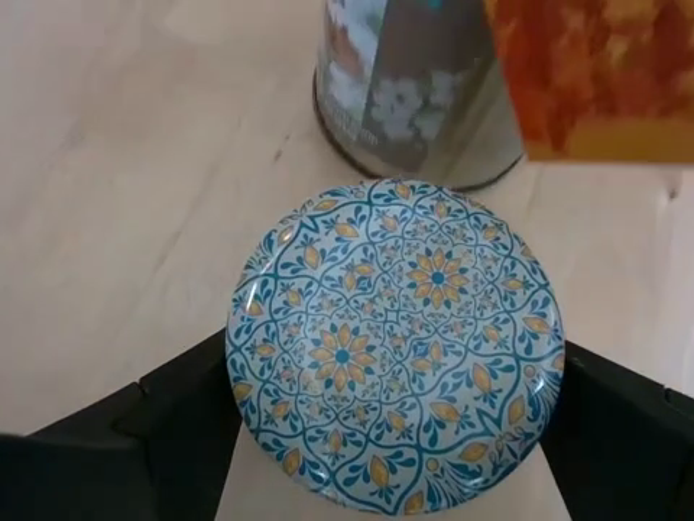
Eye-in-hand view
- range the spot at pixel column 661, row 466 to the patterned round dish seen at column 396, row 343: 4.1 centimetres
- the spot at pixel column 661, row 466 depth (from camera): 6.4 centimetres
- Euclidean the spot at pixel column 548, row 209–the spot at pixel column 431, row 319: 9.2 centimetres
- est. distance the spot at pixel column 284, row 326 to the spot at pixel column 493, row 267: 4.0 centimetres
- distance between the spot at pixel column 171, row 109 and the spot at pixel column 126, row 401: 11.0 centimetres
